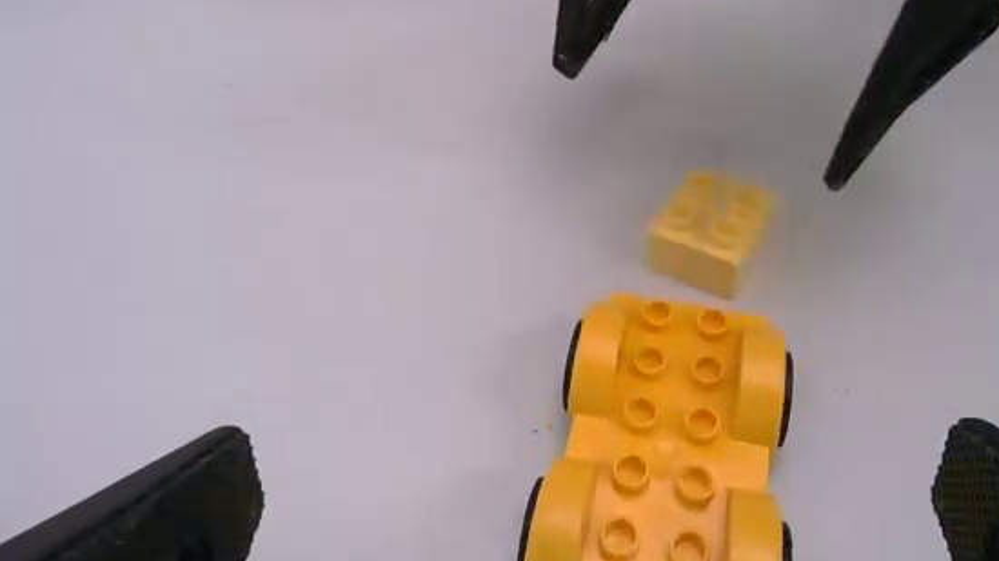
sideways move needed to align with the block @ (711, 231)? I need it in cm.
3.7 centimetres right

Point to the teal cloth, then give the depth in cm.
Not in view

